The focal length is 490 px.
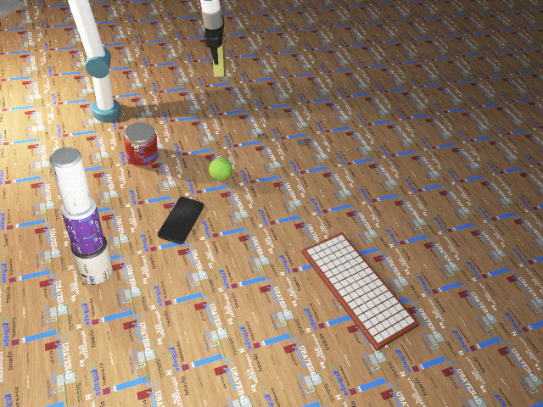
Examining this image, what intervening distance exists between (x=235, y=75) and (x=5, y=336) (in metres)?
1.11

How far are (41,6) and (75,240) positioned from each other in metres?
1.32

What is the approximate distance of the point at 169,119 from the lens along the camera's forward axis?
4.994ft

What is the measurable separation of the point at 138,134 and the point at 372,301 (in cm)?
75.2

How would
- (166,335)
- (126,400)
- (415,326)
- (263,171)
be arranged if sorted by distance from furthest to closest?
(263,171)
(415,326)
(166,335)
(126,400)

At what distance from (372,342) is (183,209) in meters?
0.58

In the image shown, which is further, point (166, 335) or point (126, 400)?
point (166, 335)

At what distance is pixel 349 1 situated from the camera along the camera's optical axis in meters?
2.23

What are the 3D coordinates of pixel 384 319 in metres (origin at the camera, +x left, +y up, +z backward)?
(-0.260, -0.266, -1.114)

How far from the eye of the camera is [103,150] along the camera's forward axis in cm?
139.5

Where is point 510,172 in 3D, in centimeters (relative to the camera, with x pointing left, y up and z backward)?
(-76.1, 9.9, -154.5)

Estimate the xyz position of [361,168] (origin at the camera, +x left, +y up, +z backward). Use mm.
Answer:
(-275, 107, -1475)

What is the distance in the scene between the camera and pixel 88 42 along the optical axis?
4.247 ft

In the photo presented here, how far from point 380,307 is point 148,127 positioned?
0.78m

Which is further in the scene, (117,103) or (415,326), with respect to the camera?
(117,103)

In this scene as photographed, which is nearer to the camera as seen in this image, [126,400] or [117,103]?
[126,400]

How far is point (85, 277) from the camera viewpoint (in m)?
1.08

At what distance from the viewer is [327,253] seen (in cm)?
122.0

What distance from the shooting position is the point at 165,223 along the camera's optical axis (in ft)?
4.05

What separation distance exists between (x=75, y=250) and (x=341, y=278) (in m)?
0.61

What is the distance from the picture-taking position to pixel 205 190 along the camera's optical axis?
4.391ft

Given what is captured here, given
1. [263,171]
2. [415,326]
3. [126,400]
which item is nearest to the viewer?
[126,400]

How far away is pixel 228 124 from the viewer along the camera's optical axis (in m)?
1.54
